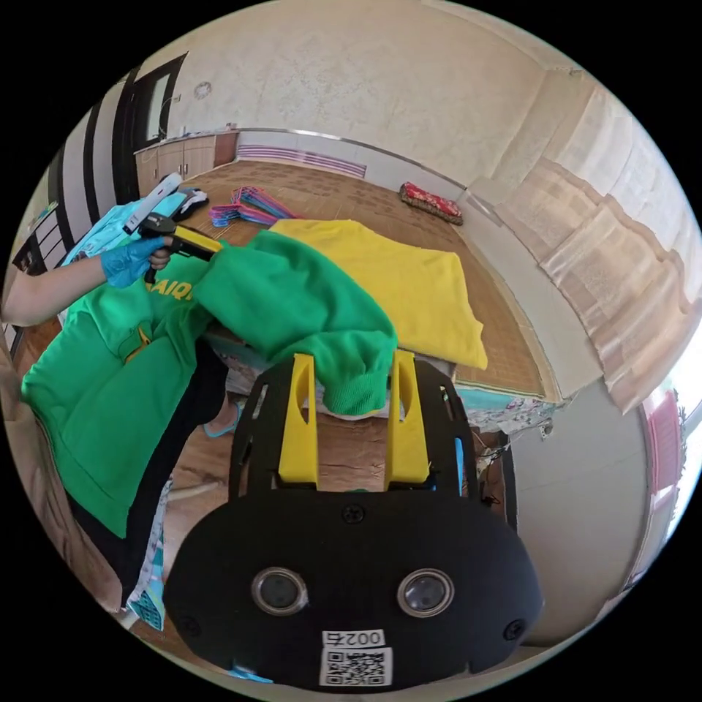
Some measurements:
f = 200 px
<question>What is the direct line distance between the surface at x=481, y=220 and the surface at x=520, y=316? (Unit: inches)</question>
<answer>~43.3 in</answer>
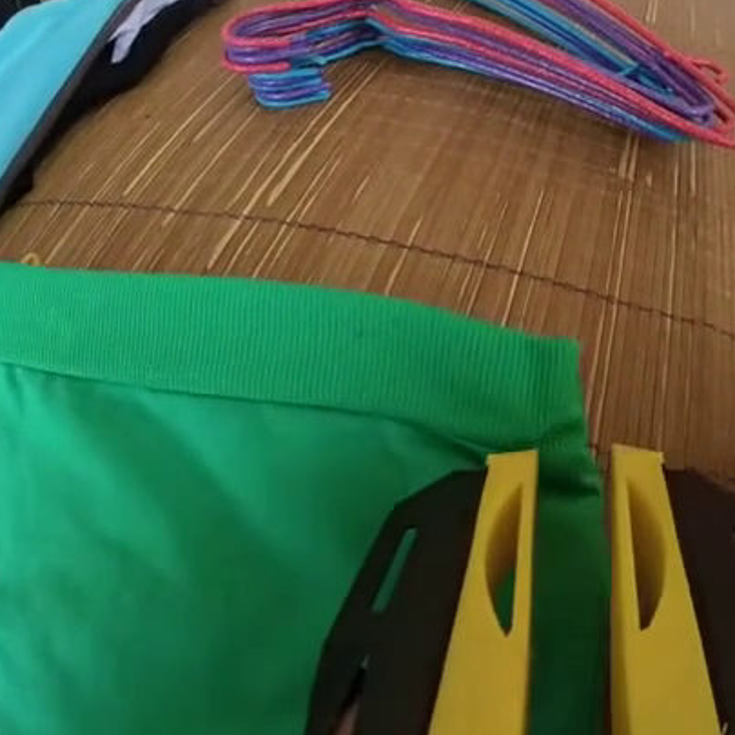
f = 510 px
<question>What is the direct line distance between the surface at x=534, y=405 and the surface at x=236, y=182? (Unit: inches)</question>
<answer>~10.3 in</answer>
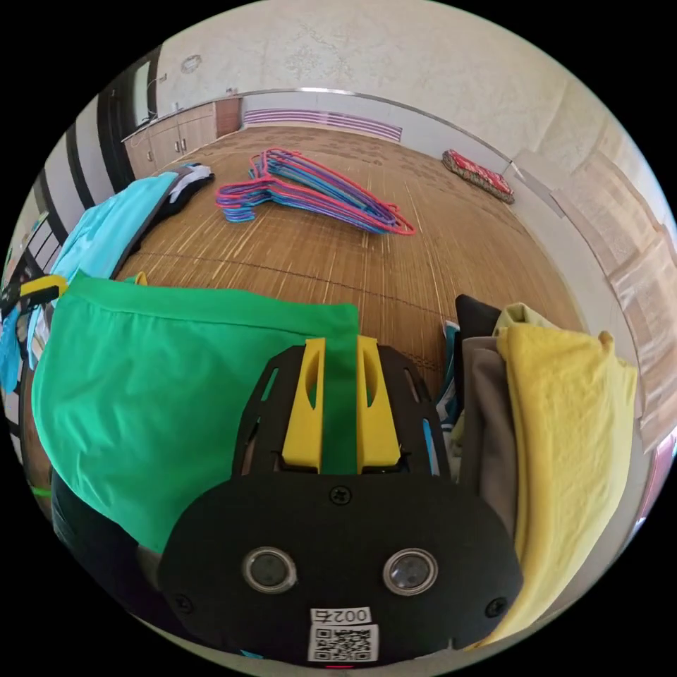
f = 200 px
<question>What is the direct line distance between the surface at x=391, y=243 and the surface at x=221, y=230? (Unit: inches)</question>
<answer>~13.6 in</answer>
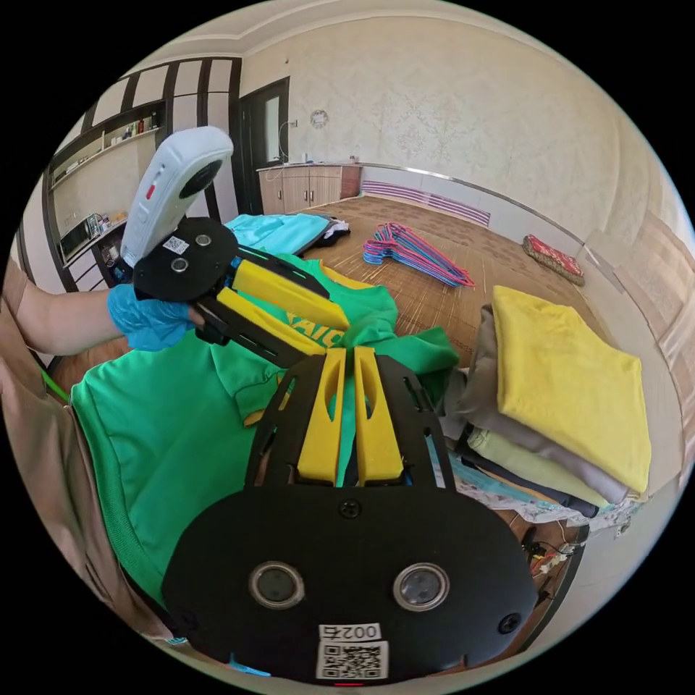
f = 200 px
<question>What is the direct line distance between the surface at x=208, y=205 and the surface at x=402, y=313? (Unit: inches)</question>
<answer>~137.7 in</answer>
